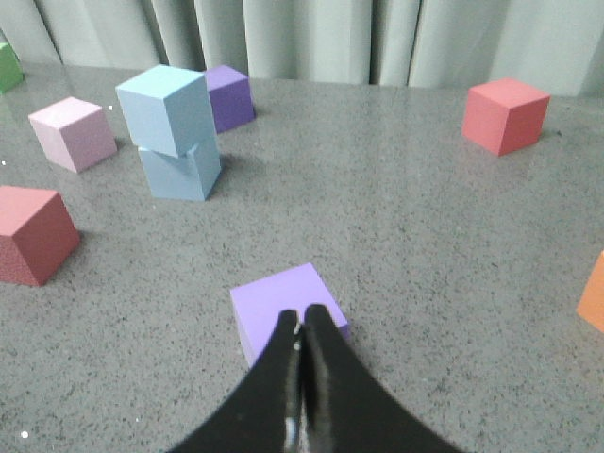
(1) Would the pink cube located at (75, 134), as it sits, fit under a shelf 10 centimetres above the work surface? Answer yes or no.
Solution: Yes
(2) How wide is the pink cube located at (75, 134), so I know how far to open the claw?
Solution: Around 8.5 centimetres, I'd say.
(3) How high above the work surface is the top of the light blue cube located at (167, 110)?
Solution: It reaches 12.3 centimetres.
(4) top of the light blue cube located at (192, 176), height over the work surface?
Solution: It reaches 5.3 centimetres.
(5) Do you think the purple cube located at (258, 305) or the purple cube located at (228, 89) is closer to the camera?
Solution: Should be the purple cube located at (258, 305).
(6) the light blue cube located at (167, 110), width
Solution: 8.2 centimetres or so.
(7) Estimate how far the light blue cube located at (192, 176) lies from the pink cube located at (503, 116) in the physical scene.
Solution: 33.9 centimetres
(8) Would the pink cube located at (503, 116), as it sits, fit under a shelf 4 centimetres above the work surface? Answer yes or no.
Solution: No
